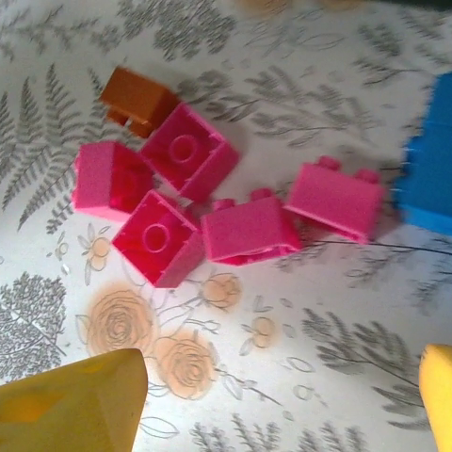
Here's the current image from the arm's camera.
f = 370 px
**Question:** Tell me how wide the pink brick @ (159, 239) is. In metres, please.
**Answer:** 0.037 m.

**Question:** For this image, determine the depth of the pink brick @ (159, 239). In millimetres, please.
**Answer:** 163 mm.

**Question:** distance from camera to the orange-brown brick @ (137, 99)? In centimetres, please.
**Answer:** 16.4 cm.

